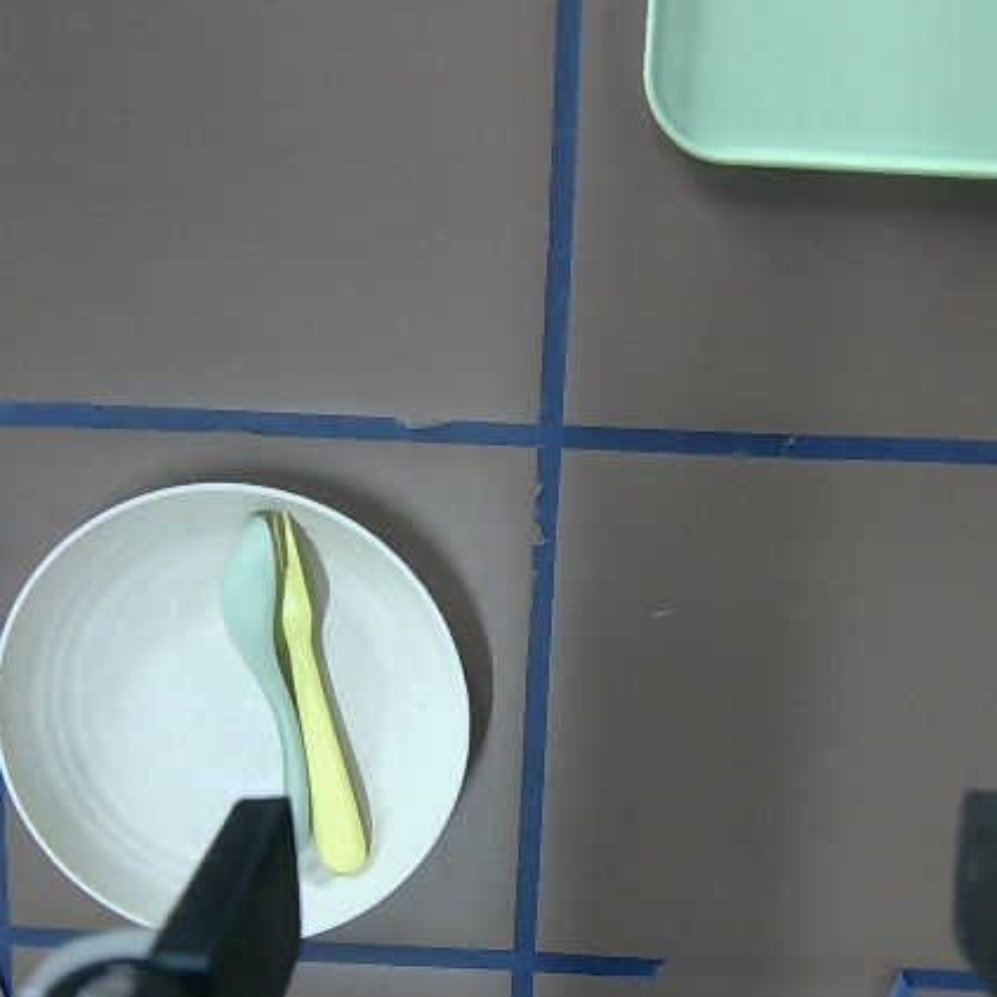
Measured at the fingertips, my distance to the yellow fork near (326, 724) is 0.331 m.
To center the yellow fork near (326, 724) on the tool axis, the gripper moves 0.112 m left and 0.096 m down.
